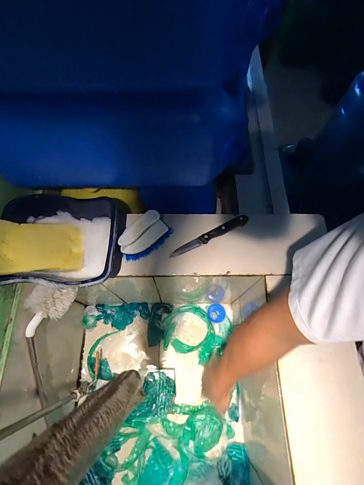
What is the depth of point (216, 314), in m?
0.79
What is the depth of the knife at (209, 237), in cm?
52.4
